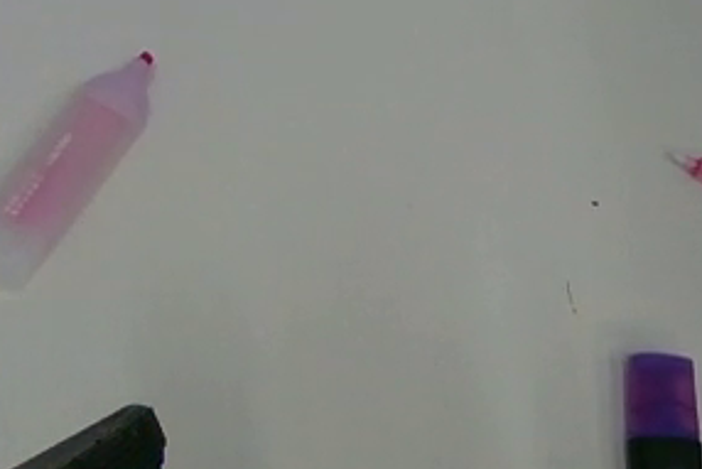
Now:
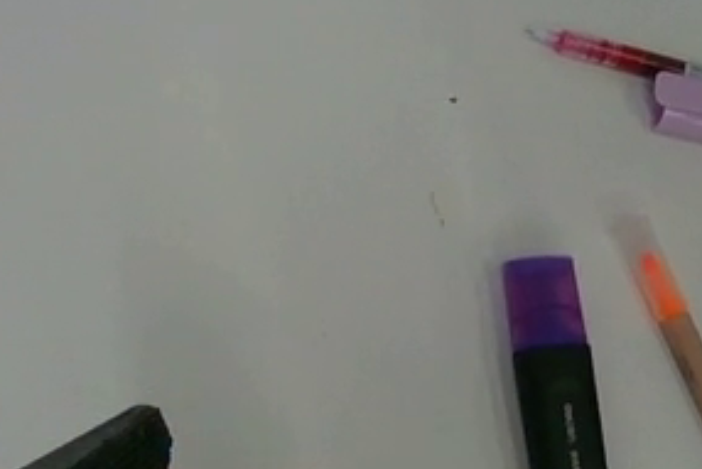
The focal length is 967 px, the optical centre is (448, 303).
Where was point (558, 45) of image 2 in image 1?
[694, 170]
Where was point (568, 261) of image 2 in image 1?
[688, 362]
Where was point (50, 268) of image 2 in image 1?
[222, 291]
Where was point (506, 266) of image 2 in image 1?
[630, 358]
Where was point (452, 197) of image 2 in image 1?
[587, 289]
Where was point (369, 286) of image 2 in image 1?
[503, 356]
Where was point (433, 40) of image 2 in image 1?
[583, 148]
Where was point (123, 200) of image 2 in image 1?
[295, 242]
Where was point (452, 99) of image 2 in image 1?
[596, 202]
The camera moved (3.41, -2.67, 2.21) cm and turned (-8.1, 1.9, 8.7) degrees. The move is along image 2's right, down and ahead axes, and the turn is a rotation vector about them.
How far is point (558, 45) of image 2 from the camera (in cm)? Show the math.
Same point in image 1: (694, 170)
Lens distortion: small
Without the rotation = (694, 170) rotated by (8.1, -1.9, -8.7) degrees = (634, -6)
Shift in x = 634 - 558 = 76 px
Pixels from centre = 634 - 448 = 186 px
Depth = (focal length · move right - pixels from centre · move ahead) / shift = (967 · 3.41 - 186 · 2.21) / 76 = (3297.47 - 411.06) / 76 = 2886.41 / 76 = 38.0 cm
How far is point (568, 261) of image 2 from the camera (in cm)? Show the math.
Same point in image 1: (688, 362)
Lens distortion: small
Without the rotation = (688, 362) rotated by (8.1, -1.9, -8.7) degrees = (651, 191)
Shift in x = 651 - 568 = 83 px
Pixels from centre = 651 - 448 = 203 px
Depth = (focal length · move right - pixels from centre · move ahead) / shift = (967 · 3.41 - 203 · 2.21) / 83 = (3297.47 - 448.63) / 83 = 2848.84 / 83 = 34.3 cm
